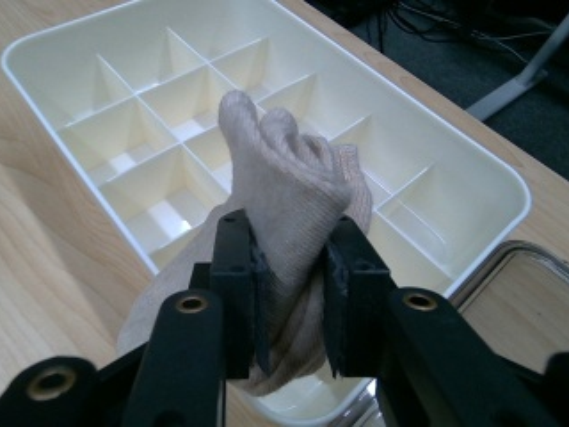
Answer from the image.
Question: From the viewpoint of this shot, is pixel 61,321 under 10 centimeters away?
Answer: Nope

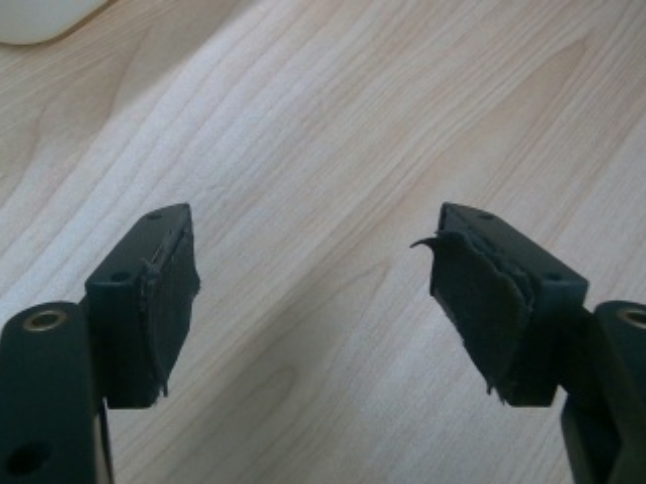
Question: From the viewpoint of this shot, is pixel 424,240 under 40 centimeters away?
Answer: Yep

